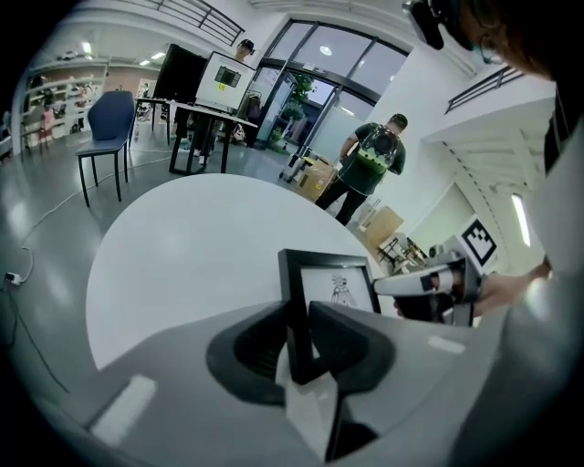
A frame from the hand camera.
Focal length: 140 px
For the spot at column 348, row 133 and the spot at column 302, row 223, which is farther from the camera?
The spot at column 348, row 133

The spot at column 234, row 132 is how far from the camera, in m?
3.05 metres

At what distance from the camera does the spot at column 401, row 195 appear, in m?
2.66 metres

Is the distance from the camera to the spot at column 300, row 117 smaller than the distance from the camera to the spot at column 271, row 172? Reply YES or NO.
NO

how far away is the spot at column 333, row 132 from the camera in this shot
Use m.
2.85 metres

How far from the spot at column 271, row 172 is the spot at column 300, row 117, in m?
2.46 metres

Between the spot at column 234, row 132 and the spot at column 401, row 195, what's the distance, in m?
4.49 metres

